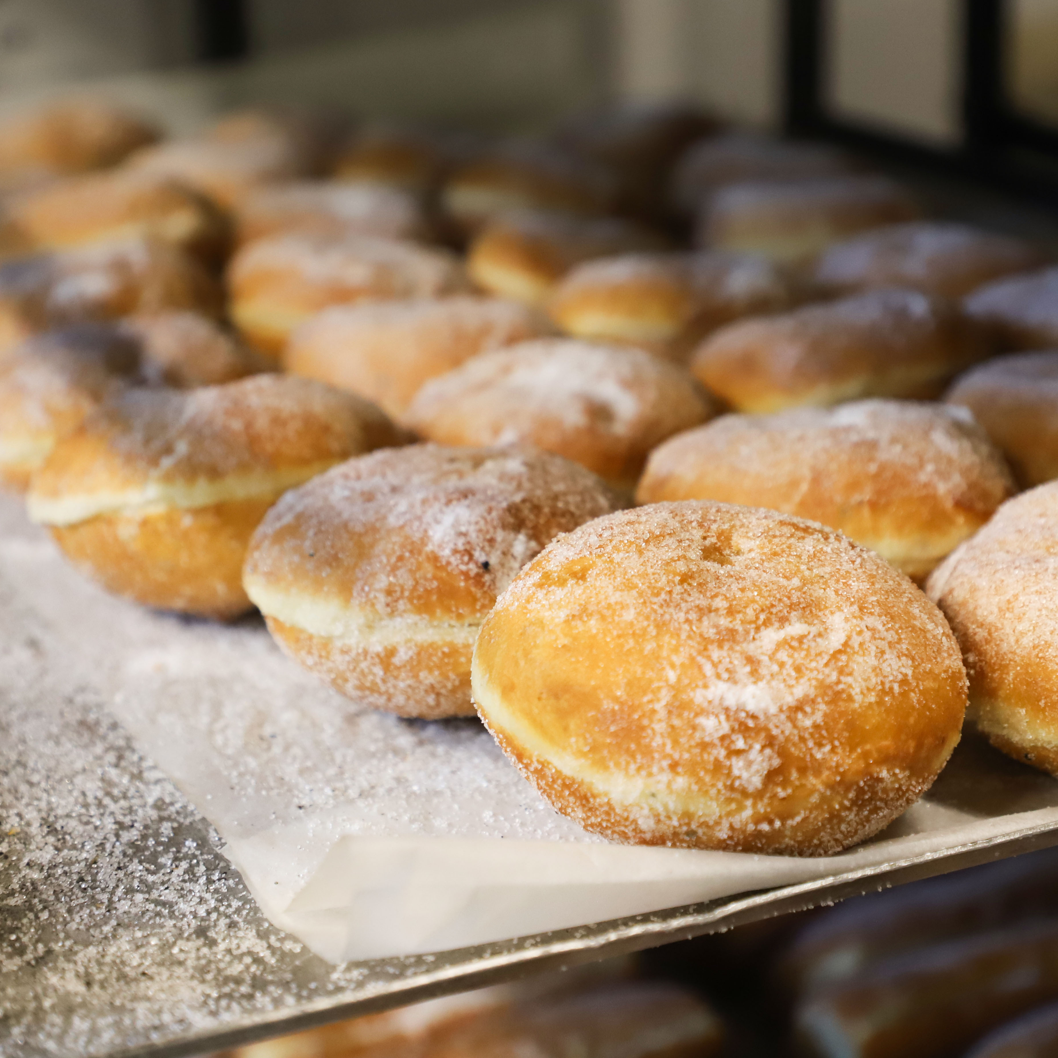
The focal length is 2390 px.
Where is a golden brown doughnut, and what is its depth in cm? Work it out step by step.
Position in the image: (718, 681)
Edge pixels: (478, 652), (962, 709)
Size in the image = √((962 - 478)² + (709 - 652)²) = 487 px
Physical size ≈ 8.8 cm
Depth = focal length × physical size / size in the image = 2390 × 8.8 / 487 = 43.2 cm
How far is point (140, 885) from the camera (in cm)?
44.5
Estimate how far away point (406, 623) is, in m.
0.485
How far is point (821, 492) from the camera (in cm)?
52.1
